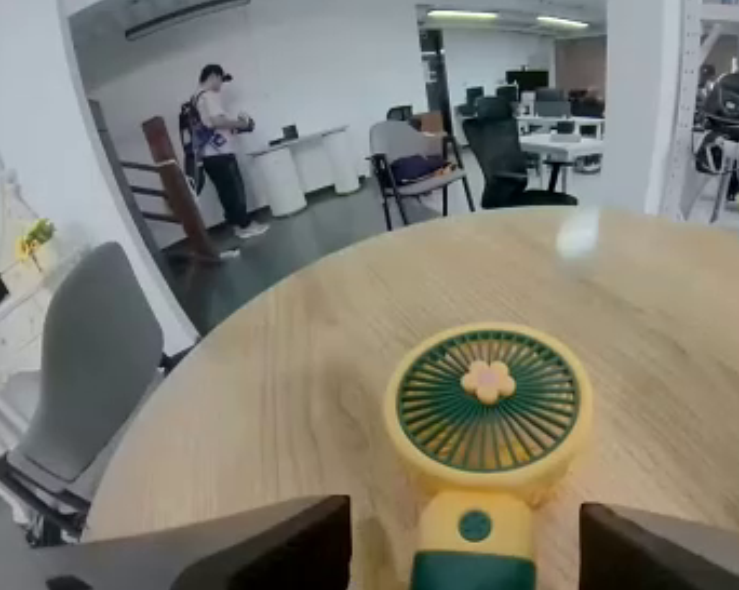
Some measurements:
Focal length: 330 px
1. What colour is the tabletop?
Light wood brown
2. Let me check the distance from the fan located at (482, 407) to the spot at (662, 212). Answer in centimetres.
134.9 cm
3. Tell me the distance from the camera to the spot at (616, 498). Answer in centimetres.
8.8 cm
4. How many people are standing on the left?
One person
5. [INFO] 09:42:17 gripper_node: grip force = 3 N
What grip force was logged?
The logged grip force was 3 N.
6. which is nearer, the spot at (223, 176) or the fan located at (482, 407)
the fan located at (482, 407)
7. From where the camera stands, is the spot at (305, 418) or the spot at (221, 357) closer?
the spot at (305, 418)
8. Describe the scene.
A small handheld fan lies on a round wooden table, between the dark jaws of a gripper. Chairs stand around the room, and a person wearing a cap and backpack is standing near the wall. Further back is an office area with desks and monitors.
